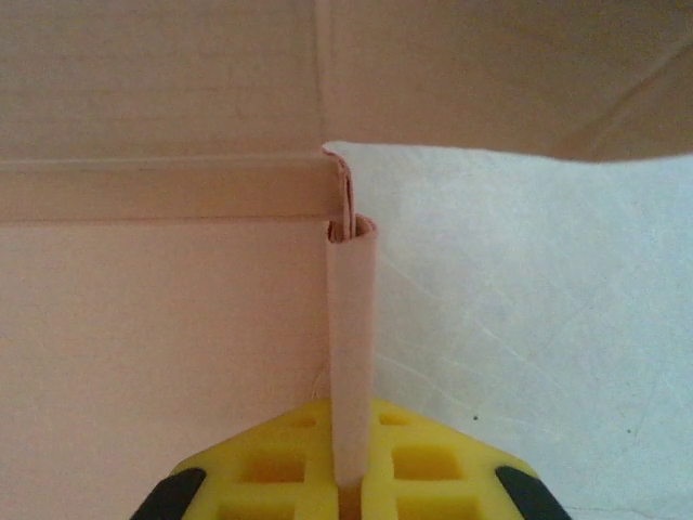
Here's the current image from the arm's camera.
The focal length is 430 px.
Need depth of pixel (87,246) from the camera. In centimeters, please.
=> 9.5 centimeters
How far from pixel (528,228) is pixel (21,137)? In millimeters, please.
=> 114 millimeters
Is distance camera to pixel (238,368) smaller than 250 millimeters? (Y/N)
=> Y
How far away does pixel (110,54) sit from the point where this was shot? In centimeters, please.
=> 8.7 centimeters
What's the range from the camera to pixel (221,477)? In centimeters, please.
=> 6.2 centimeters
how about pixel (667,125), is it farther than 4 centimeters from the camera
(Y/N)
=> Y
